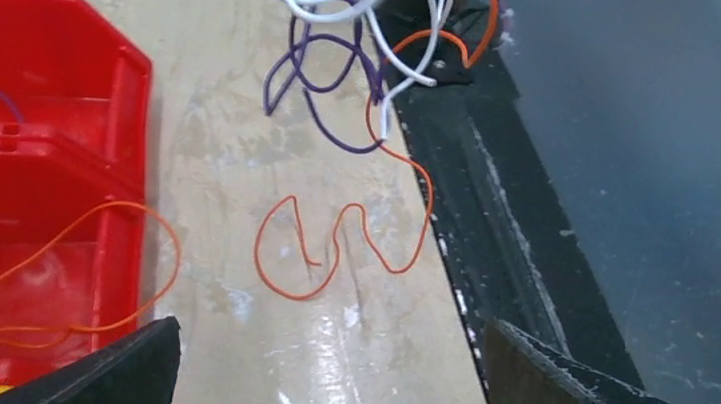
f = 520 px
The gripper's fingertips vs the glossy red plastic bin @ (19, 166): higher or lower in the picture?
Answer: lower
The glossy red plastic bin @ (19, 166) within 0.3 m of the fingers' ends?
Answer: yep
